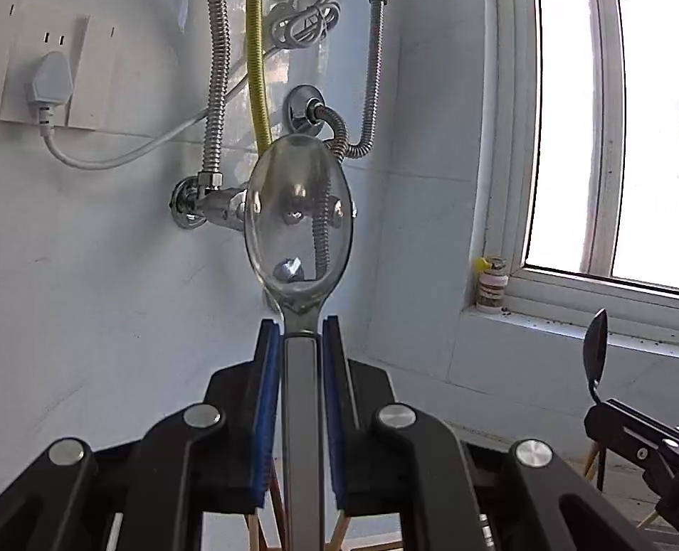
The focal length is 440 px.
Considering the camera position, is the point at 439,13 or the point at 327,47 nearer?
the point at 327,47

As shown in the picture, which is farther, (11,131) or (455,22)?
(455,22)

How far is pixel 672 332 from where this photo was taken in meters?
0.499

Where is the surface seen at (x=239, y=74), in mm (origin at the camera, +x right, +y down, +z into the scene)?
(-93, -189, 373)

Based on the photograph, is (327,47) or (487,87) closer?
(327,47)

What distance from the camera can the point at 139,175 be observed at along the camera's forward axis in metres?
0.334

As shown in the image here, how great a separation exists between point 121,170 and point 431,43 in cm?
51.1

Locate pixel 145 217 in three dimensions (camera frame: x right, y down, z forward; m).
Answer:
(-0.167, -0.047, 0.349)

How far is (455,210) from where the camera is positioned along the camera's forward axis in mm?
618

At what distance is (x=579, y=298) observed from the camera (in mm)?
589

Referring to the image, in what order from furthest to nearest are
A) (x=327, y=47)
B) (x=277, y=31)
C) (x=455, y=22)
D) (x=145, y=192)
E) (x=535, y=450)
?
(x=455, y=22) > (x=327, y=47) > (x=277, y=31) > (x=145, y=192) > (x=535, y=450)

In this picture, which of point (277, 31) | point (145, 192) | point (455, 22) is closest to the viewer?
point (145, 192)

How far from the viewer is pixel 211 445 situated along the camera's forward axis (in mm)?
74

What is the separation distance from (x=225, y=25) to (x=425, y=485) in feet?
1.218

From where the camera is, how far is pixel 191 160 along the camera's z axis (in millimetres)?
373

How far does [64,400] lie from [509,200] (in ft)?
2.081

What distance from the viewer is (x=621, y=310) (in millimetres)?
550

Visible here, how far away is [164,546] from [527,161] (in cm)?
68.3

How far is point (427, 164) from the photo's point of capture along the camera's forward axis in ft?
2.078

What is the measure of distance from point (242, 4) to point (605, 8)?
1.948ft

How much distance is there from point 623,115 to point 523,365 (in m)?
0.416

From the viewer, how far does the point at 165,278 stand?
0.381 metres

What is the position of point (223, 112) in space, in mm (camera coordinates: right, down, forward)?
(-108, -152, 380)
